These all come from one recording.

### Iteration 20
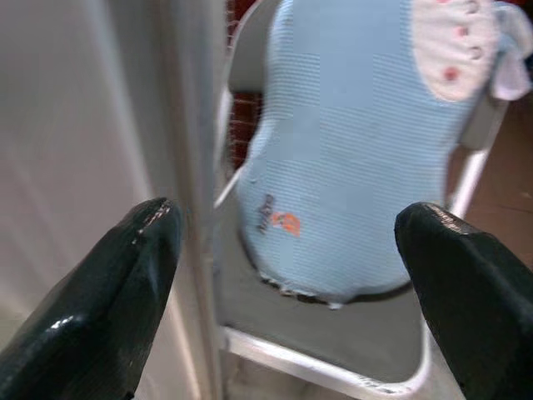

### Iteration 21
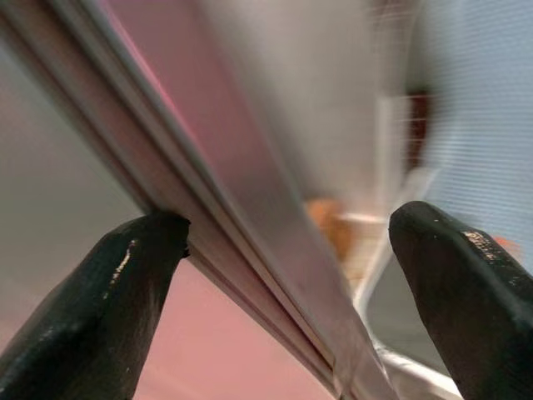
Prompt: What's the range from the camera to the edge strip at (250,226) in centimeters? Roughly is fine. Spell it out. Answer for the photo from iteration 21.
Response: Ten centimetres.

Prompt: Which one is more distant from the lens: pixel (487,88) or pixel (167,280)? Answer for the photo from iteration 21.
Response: Pixel (487,88).

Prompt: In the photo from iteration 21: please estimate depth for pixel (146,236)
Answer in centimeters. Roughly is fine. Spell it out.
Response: Eight centimetres.

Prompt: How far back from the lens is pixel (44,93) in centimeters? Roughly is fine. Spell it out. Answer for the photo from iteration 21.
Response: Seven centimetres.

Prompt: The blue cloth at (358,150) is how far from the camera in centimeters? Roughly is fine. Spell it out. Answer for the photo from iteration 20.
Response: Forty-six centimetres.

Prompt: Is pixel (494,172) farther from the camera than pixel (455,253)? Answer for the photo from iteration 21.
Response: Yes.

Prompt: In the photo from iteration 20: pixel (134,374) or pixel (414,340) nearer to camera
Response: Pixel (134,374).

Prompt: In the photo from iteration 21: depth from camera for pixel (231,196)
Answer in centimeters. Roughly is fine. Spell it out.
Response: Ten centimetres.

